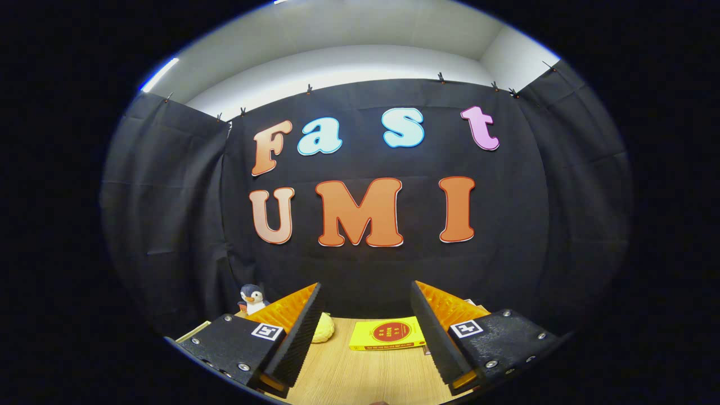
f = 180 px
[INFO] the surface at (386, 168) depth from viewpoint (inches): 29.0
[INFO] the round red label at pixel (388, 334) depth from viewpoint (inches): 18.3
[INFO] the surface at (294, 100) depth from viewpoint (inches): 34.2
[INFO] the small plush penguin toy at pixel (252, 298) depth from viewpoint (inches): 21.0
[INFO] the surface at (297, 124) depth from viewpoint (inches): 33.4
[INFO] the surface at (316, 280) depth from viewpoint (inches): 30.3
